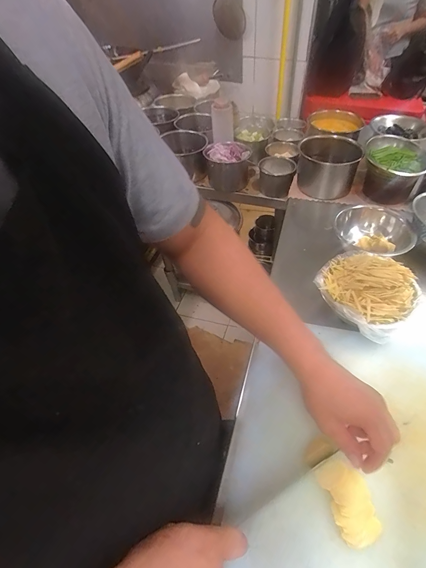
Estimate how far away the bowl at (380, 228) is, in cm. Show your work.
Edges: (333, 226), (417, 237)
Real size ≈ 18.7 cm
Size in the image = √((417 - 333)² + (237 - 226)²) = 85 px
Focal length ≈ 290 px
Distance = focal length · real size / size in the image = 290 · 18.7 / 85 = 63.8 cm
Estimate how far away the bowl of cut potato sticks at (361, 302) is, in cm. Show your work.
Edges: (335, 256), (404, 322)
Real size ≈ 16.8 cm
Size in the image = √((404 - 335)² + (322 - 256)²) = 95 px
Distance = focal length · real size / size in the image = 290 · 16.8 / 95 = 51.3 cm
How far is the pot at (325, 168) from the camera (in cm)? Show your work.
Edges: (298, 157), (362, 157)
Real size ≈ 18.2 cm
Size in the image = 362 - 298 = 64 px
Distance = focal length · real size / size in the image = 290 · 18.2 / 64 = 82.5 cm
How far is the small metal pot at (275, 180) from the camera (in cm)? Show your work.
Edges: (277, 156), (277, 198)
Real size ≈ 13.7 cm
Size in the image = 198 - 156 = 42 px
Distance = focal length · real size / size in the image = 290 · 13.7 / 42 = 94.6 cm
